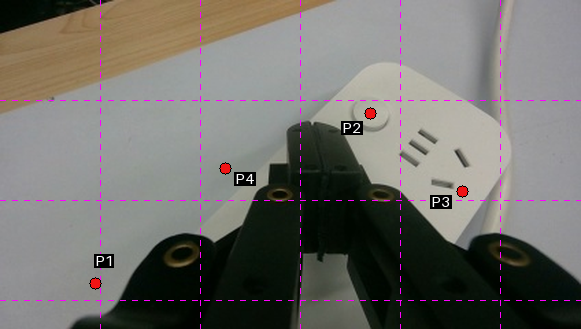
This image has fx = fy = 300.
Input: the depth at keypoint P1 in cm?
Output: 12.7 centimeters.
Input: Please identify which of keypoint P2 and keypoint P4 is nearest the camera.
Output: Keypoint P2.
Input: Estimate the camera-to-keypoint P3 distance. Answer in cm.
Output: 10.7 centimeters.
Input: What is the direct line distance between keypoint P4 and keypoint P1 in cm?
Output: 7.4 centimeters.
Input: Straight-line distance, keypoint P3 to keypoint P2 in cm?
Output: 4.5 centimeters.
